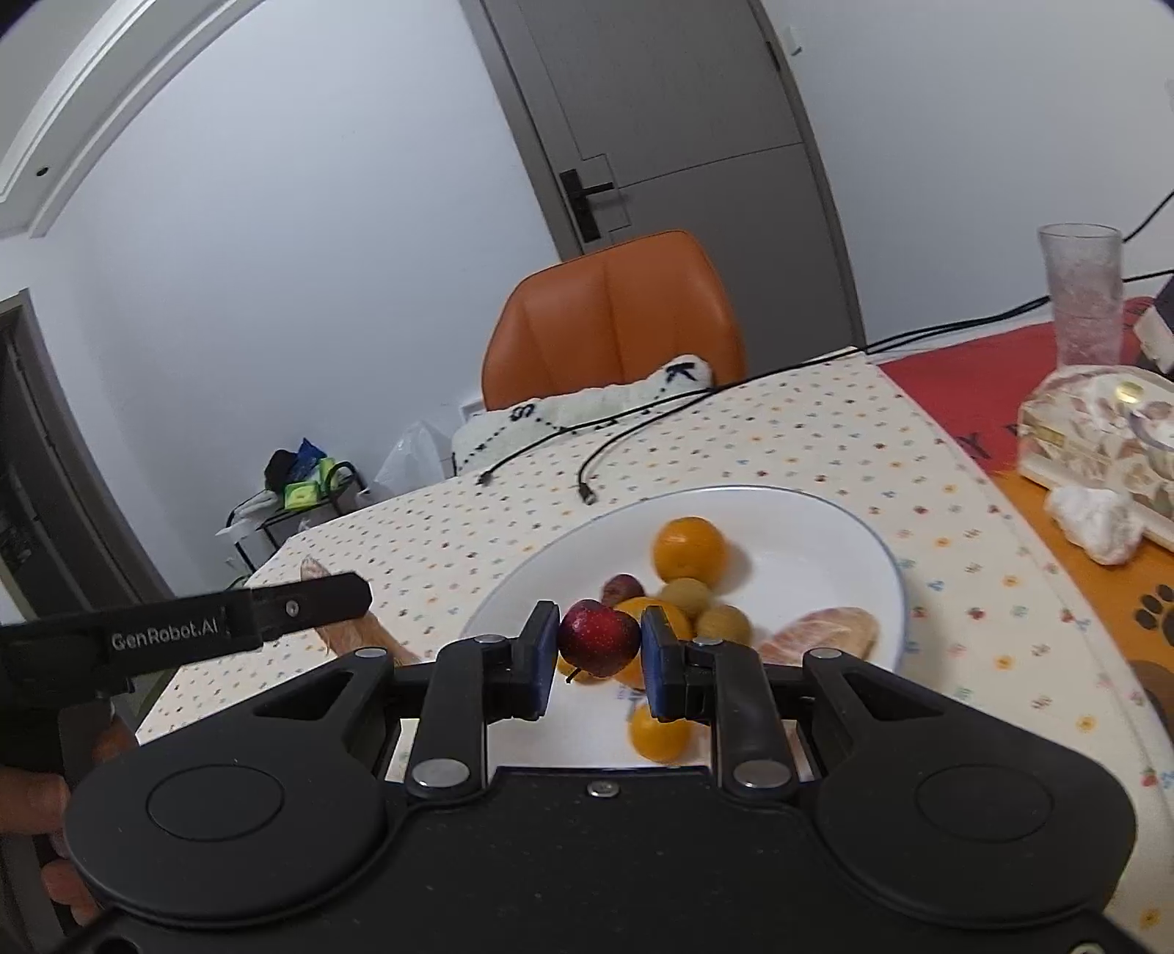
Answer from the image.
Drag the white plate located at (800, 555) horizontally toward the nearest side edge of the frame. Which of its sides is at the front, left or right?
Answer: Right.
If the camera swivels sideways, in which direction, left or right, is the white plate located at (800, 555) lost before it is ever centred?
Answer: Left.
